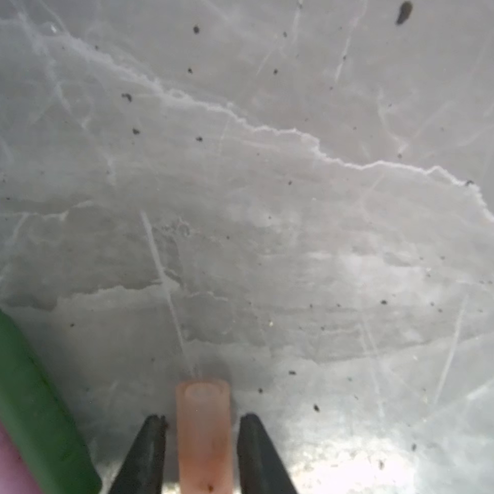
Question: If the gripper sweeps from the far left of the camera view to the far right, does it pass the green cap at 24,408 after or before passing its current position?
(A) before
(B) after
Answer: A

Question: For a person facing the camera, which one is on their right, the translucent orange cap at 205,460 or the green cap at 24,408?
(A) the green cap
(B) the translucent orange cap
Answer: A

